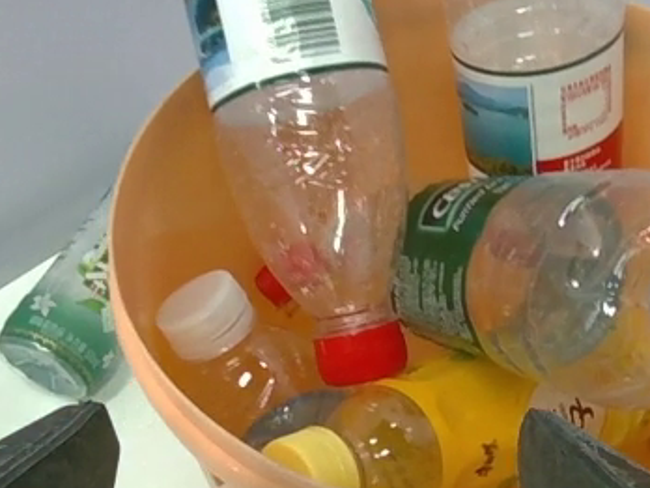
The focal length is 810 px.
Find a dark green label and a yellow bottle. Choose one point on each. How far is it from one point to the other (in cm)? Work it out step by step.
Dark green label: at (451, 208), depth: about 26.8 cm
Yellow bottle: at (411, 447), depth: about 25.5 cm
Offset in the image plane: about 7.8 cm
Depth offset = 26.8 - 25.5 = 1.3 cm
Distance = sqrt(offset in the image plane^2 + depth offset^2) = sqrt(7.8^2 + 1.3^2) = 7.9 cm
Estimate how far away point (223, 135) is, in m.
0.27
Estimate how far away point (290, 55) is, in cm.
25.3
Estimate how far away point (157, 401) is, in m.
0.22
